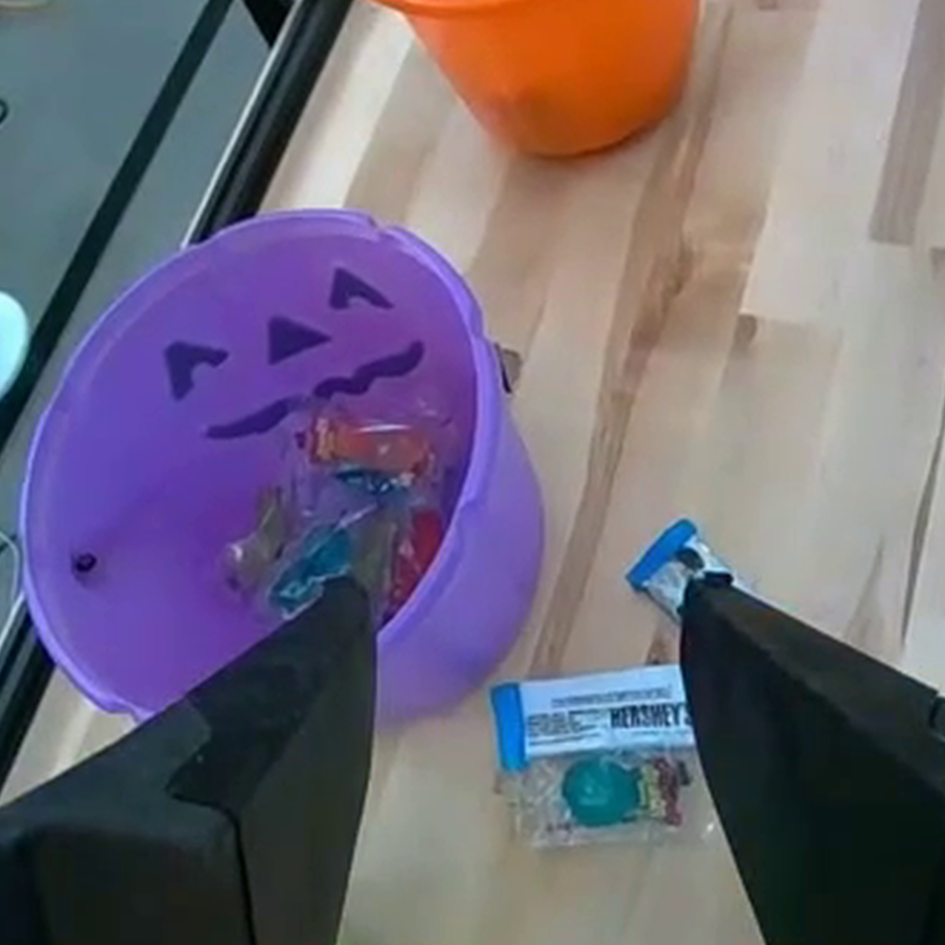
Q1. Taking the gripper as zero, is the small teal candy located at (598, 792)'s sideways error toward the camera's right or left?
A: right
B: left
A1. A

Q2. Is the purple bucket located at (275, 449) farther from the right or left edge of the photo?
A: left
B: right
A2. B

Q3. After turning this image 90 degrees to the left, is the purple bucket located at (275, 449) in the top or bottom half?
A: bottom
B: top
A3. A

